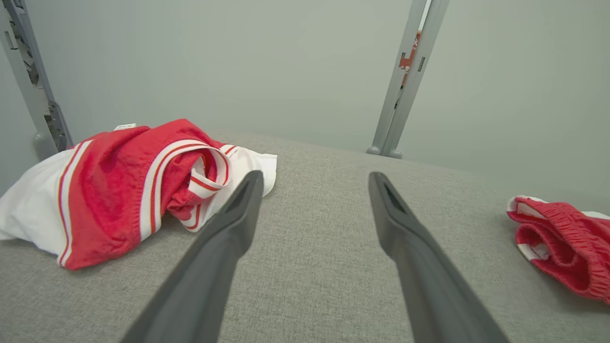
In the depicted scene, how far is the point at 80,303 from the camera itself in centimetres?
17.8

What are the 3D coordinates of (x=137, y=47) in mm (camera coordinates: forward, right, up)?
(662, -443, 328)

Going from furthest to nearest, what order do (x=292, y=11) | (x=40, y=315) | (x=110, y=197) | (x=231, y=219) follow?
(x=292, y=11)
(x=110, y=197)
(x=40, y=315)
(x=231, y=219)

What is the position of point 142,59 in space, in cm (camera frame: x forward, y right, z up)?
(67.7, -43.9, 30.2)

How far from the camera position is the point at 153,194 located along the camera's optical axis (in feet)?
0.708

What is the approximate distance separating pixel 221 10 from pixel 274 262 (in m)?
0.624

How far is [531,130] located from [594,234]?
607 mm

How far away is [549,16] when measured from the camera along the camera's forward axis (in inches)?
21.00

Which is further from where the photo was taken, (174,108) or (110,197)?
(174,108)

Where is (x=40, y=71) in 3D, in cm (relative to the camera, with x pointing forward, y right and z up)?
(70.6, -76.9, 29.0)

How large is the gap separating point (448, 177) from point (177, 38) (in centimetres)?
69.7

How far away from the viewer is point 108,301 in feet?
0.594

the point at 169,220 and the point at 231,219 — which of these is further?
the point at 169,220

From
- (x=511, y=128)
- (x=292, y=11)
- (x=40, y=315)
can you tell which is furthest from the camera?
(x=511, y=128)

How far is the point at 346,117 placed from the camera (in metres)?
0.712

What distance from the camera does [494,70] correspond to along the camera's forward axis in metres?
0.606

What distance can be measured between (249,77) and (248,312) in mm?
615

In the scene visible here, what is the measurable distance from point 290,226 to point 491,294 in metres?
0.187

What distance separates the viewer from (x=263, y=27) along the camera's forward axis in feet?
2.002

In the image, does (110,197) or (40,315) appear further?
(110,197)

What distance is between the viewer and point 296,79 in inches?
26.32

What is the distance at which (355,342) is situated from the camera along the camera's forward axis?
0.177 metres

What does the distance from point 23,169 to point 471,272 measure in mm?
847
